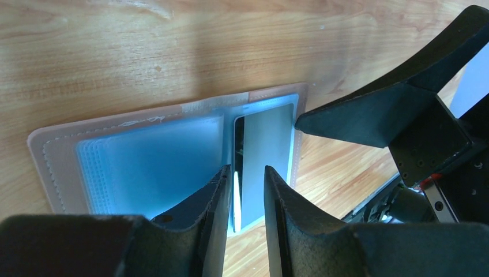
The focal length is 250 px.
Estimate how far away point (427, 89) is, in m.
0.154
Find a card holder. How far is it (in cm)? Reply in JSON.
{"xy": [123, 164], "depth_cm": 11.6}
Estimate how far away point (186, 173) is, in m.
0.141
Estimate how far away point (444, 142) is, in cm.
15.0
